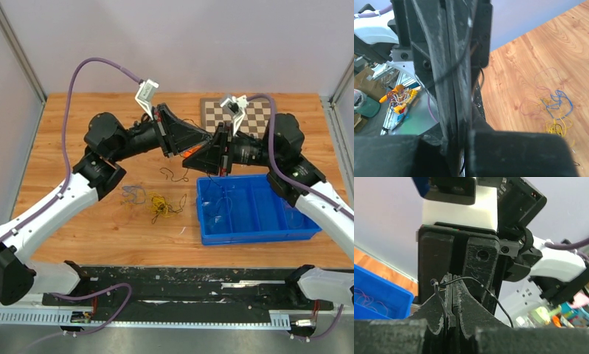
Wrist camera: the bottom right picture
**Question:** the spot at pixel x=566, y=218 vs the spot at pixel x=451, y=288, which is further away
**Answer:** Looks like the spot at pixel x=566, y=218.

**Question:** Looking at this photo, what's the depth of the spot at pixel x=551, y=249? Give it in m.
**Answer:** Its depth is about 0.381 meters.

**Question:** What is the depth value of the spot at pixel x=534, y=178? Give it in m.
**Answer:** Looks like 0.648 meters.

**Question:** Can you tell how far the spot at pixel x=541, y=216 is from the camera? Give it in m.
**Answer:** I'd say 0.716 meters.

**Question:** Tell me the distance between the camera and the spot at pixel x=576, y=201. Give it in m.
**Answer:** I'd estimate 0.691 meters.

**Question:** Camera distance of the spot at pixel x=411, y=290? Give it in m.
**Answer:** I'd estimate 0.733 meters.

